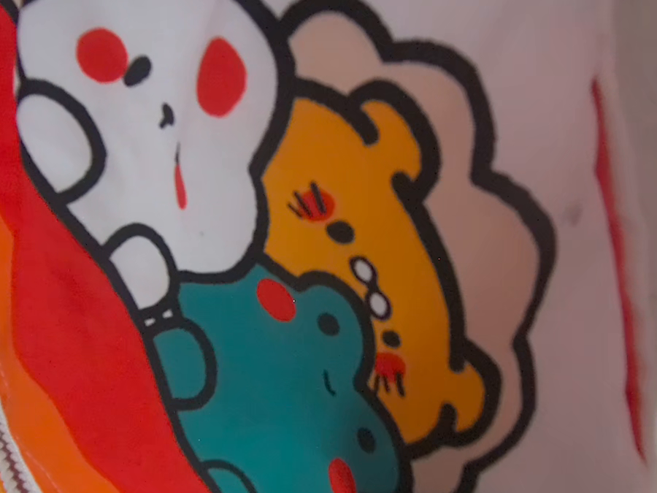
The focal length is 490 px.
Taking the spot at (455, 73) as the closer one, how much farther is the spot at (62, 168)?
(a) 35 mm (b) 71 mm (c) 284 mm (d) 142 mm
Answer: (a)
Taking the spot at (279, 4) as the closer one, how much farther is the spot at (38, 291)?
(a) 191 mm (b) 382 mm (c) 48 mm (d) 96 mm
Answer: (c)
Taking the spot at (88, 32) as the closer one, how much farther is the spot at (214, 437)?
(a) 53 mm (b) 26 mm
Answer: (b)
Give me the range from the camera to the spot at (174, 247).
(a) 119 mm (b) 70 mm
Answer: (a)
For the log: distance between the spot at (174, 247) and the spot at (88, 32)?
(a) 47 mm (b) 28 mm
Answer: (a)
how far the spot at (62, 168) from the spot at (279, 4)
(a) 138 mm (b) 68 mm
Answer: (b)
